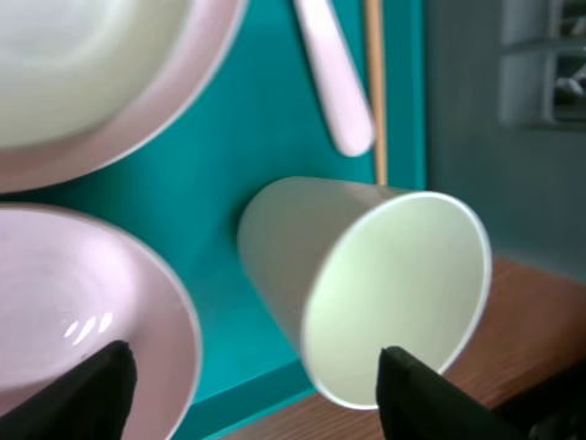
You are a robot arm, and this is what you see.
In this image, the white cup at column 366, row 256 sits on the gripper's right.
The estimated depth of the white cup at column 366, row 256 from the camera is eighteen centimetres.
